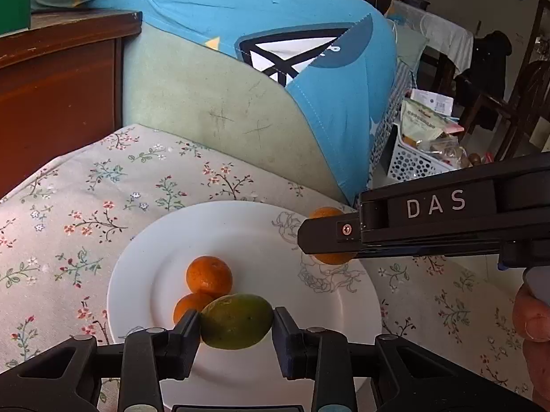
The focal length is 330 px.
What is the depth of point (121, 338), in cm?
19.7
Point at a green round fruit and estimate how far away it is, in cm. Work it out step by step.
Location: (237, 321)
Edges: (236, 294), (236, 349)
Size in pixels = 349 − 294 = 55 px
True size ≈ 2.5 cm
Distance from the camera = focal length × true size / size in pixels = 330 × 2.5 / 55 = 15.0 cm
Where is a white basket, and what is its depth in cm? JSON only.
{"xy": [409, 164], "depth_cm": 107.5}
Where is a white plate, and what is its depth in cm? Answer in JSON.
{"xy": [254, 236], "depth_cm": 29.2}
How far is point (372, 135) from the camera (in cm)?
31.5
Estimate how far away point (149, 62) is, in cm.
36.3
